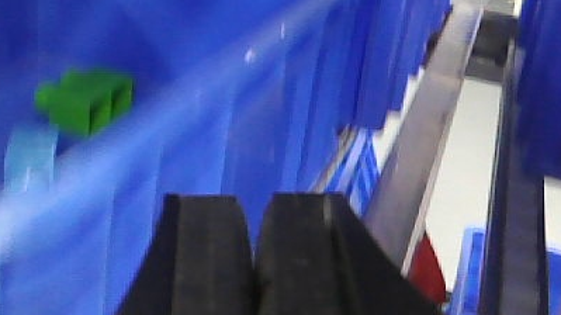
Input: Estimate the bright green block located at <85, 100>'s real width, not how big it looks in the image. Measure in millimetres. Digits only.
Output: 77
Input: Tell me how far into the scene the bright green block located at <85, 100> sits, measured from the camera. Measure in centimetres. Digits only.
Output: 53.8
